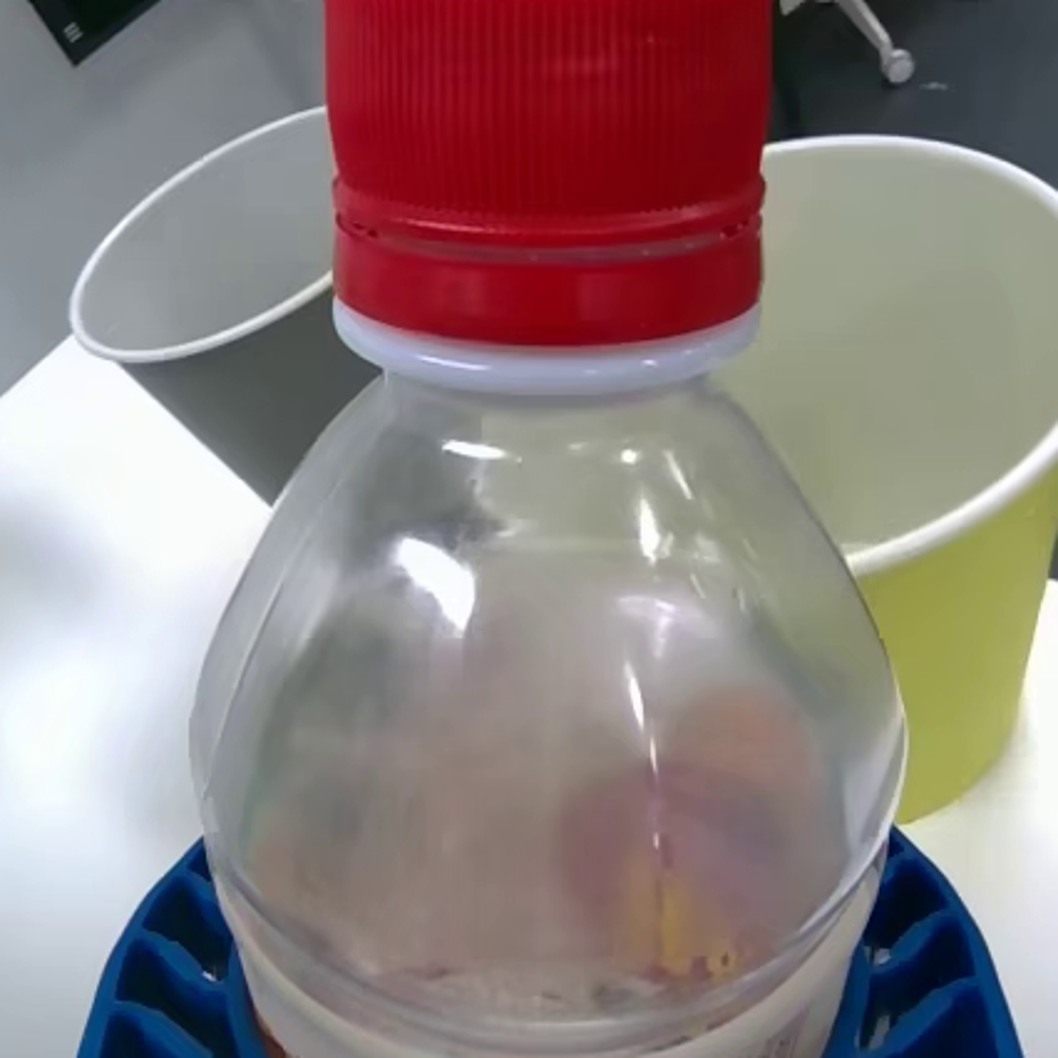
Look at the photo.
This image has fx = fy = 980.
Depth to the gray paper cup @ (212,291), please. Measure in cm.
58.7 centimetres.
